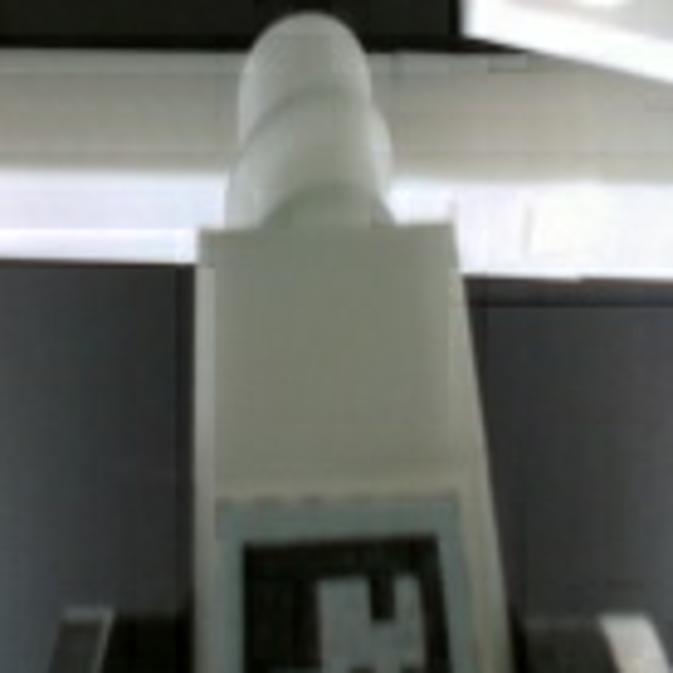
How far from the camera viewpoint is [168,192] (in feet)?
0.67

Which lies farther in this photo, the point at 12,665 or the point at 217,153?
the point at 12,665

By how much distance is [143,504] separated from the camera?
330 mm

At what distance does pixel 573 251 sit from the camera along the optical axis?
210 millimetres

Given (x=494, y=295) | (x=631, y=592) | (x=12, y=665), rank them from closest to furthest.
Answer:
1. (x=494, y=295)
2. (x=631, y=592)
3. (x=12, y=665)

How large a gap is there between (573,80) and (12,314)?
19.9cm

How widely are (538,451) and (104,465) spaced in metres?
0.17

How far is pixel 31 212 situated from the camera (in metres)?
0.21

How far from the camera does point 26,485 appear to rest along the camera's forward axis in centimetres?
32.7

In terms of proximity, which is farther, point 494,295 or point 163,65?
point 494,295

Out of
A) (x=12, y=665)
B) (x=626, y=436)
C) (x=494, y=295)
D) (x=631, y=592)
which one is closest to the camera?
(x=494, y=295)

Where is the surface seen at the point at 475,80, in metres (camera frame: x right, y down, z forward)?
(0.039, -0.040, 0.216)

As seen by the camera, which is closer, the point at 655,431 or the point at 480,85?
the point at 480,85

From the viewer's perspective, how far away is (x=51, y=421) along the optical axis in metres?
0.31

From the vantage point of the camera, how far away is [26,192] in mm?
207

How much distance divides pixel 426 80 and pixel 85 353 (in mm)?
146

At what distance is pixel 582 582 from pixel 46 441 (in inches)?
8.95

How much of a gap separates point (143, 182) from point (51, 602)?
208 mm

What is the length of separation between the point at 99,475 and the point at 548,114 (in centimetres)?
20.3

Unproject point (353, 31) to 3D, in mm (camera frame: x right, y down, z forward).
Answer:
(5, -49, 218)

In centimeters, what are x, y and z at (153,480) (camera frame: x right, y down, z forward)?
(-7.7, 3.4, 32.2)

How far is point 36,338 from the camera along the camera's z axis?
28.4 centimetres

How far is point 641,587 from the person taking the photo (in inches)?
13.31
